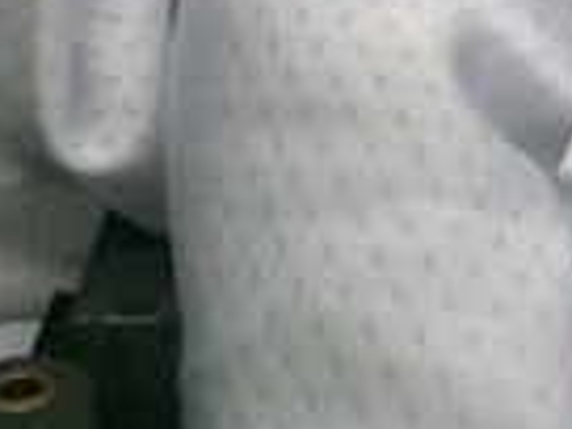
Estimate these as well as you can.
(1) From where this photo was taken, how far away is the white fabric near (359, 195), in cm? Tell me briefly.
Solution: I'd say 7.2 cm.
(2) I need the actual distance from the spot at pixel (338, 296) to the white fabric near (359, 195), not the on-screen one. Report lengths in cm. Tell me briefly.
Solution: Just about 0.8 cm.
(3) From the camera, how far is the spot at pixel (161, 69), in cm? Tell me briefly.
Solution: Depth: 8.3 cm.
